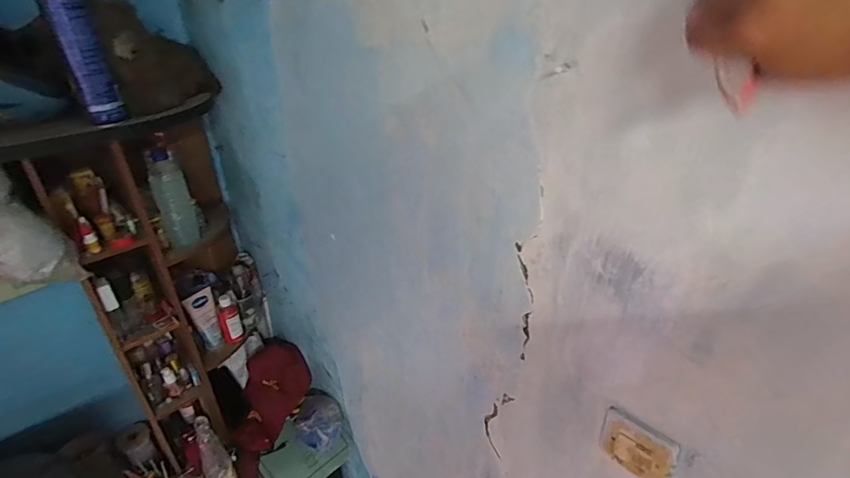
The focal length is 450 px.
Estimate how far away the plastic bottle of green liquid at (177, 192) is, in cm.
99.8
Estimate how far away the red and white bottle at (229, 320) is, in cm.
121.2
